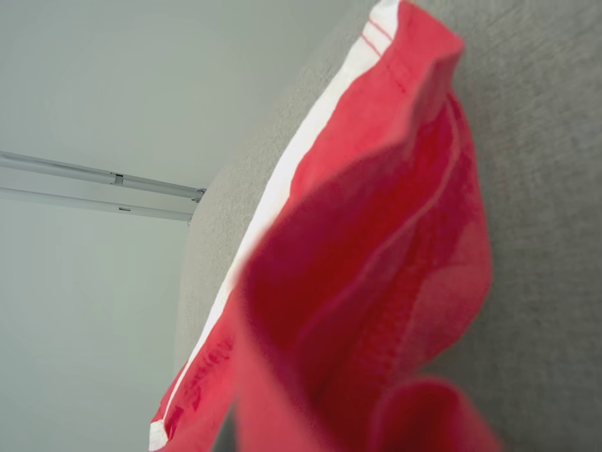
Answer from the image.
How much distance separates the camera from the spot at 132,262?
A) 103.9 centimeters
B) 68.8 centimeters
A) 103.9 centimeters
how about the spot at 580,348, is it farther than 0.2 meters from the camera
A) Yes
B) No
B) No
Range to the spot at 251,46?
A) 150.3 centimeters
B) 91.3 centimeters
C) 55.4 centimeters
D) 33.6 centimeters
C) 55.4 centimeters
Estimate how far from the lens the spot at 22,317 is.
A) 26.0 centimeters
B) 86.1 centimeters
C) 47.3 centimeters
B) 86.1 centimeters
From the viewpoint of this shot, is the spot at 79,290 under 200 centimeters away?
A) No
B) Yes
B) Yes
